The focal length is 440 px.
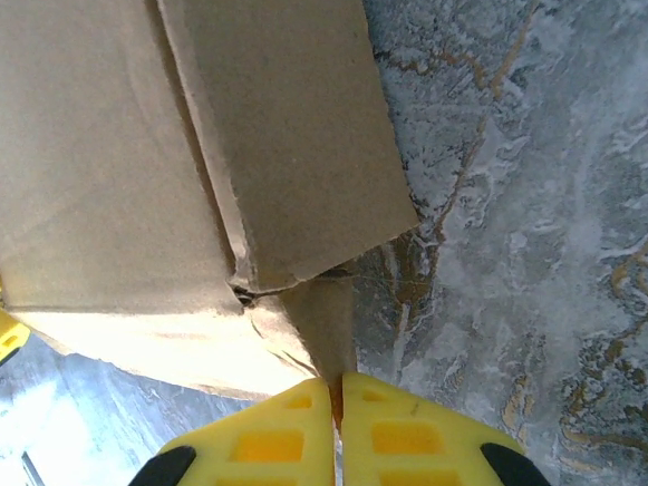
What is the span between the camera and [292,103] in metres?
0.083

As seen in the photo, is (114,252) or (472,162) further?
(114,252)

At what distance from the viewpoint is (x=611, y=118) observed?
7.3 cm

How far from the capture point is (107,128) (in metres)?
0.107

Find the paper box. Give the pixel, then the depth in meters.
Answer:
(121, 144), 0.104 meters

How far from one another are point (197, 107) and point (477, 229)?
62mm

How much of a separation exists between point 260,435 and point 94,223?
93mm

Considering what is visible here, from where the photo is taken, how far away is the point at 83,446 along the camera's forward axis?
393 mm

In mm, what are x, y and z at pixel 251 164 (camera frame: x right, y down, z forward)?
(-13, -14, 78)

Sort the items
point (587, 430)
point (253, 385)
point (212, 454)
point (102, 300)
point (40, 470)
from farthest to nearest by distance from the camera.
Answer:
point (40, 470), point (102, 300), point (253, 385), point (587, 430), point (212, 454)

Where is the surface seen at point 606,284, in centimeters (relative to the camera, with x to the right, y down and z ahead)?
(5.2, 0.8, 7.8)

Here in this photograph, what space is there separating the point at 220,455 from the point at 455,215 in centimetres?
6.7

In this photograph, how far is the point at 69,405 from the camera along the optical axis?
404mm

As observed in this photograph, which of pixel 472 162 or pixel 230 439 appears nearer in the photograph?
pixel 230 439

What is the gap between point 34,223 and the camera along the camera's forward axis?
17.8 centimetres

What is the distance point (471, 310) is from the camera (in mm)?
99

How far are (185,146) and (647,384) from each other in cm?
9.6

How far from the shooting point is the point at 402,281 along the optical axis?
0.365 ft
